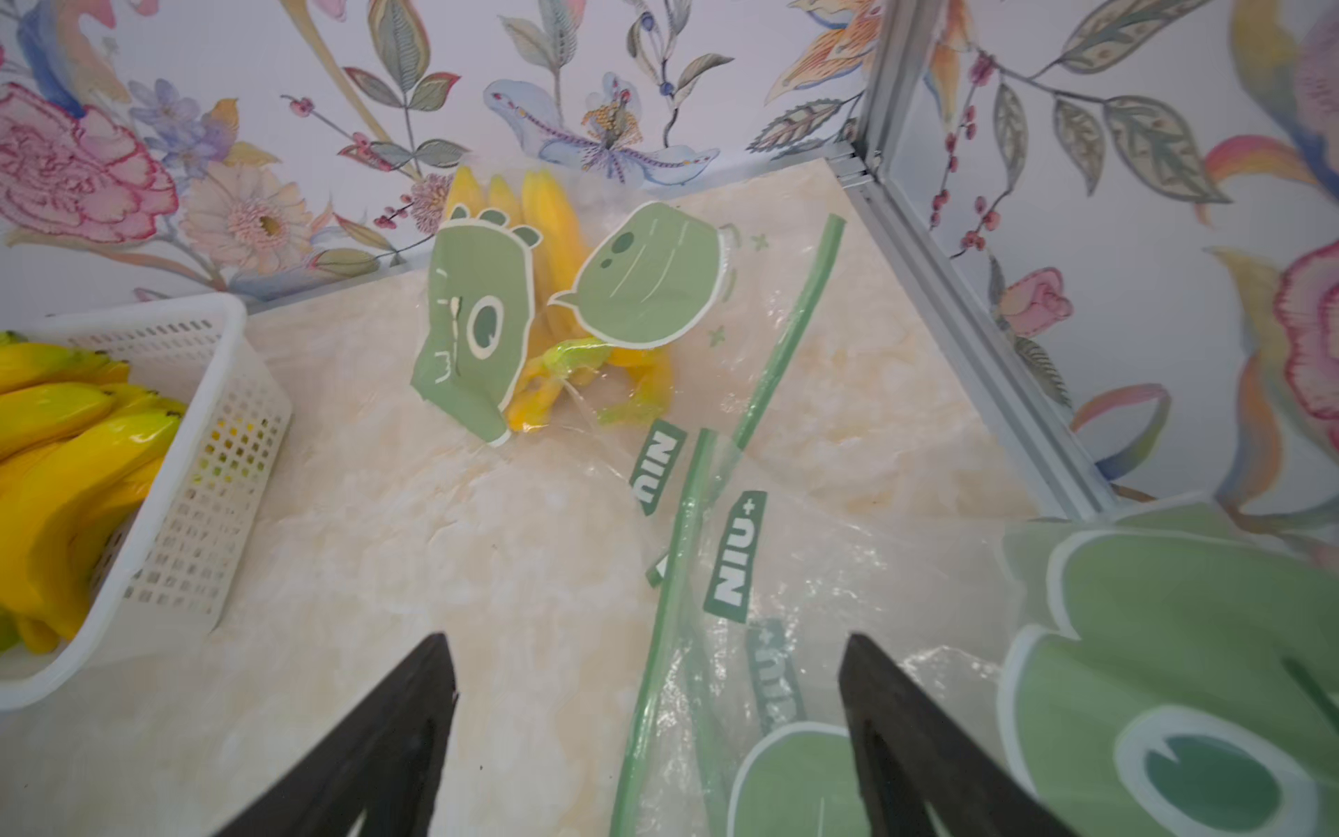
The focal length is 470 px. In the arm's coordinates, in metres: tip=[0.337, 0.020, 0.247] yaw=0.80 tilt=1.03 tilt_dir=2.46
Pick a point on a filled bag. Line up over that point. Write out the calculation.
Filled bag: pixel (472, 326)
Going straight down, the gripper lands at: (710, 701)
Gap right in the picture ≈ -0.166 m
Gap up in the picture ≈ 0.225 m
Picture right, in the arm's axes = (cos(yaw), sin(yaw)) = (cos(0.80), sin(0.80)) = (0.697, 0.717)
Picture up, in the arm's axes = (-sin(yaw), cos(yaw)) = (-0.717, 0.697)
Move = gap right × picture right + gap up × picture up = -0.166 × (0.697, 0.717) + 0.225 × (-0.717, 0.697) = (-0.277, 0.038) m
New position = tip + move = (0.337, 0.020) + (-0.277, 0.038) = (0.060, 0.058) m
Length of the move = √((-0.277)² + 0.038²) = 0.280 m
Lined up already (within 0.02 m)? 0.280 ≥ 0.02, so no
